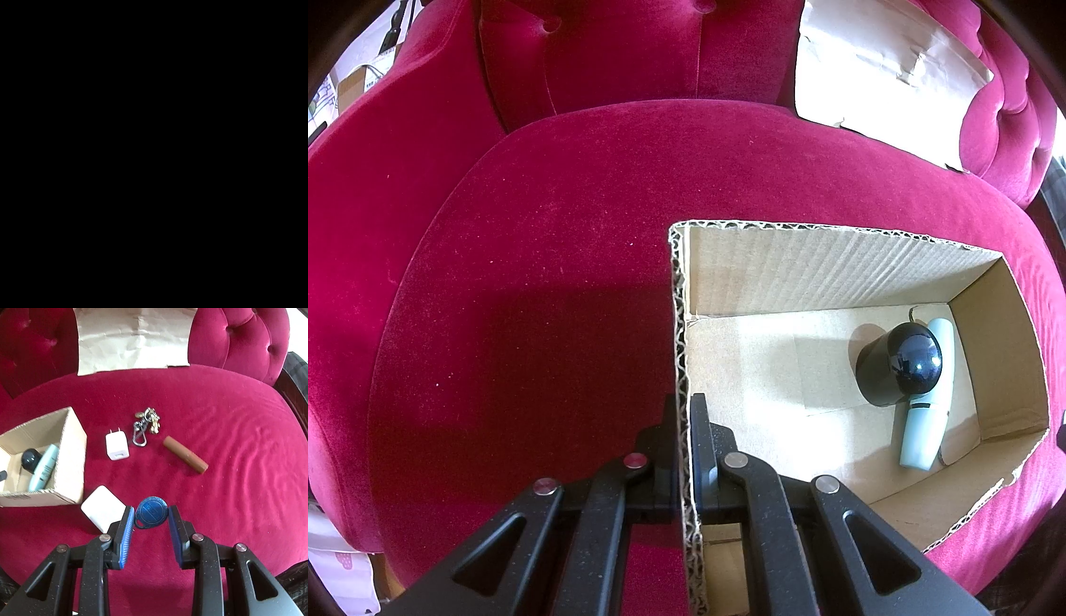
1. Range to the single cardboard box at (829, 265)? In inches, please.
5.4 inches
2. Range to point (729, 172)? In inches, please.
10.2 inches
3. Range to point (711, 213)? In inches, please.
9.3 inches
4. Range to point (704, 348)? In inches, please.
6.6 inches
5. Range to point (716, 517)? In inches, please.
2.6 inches
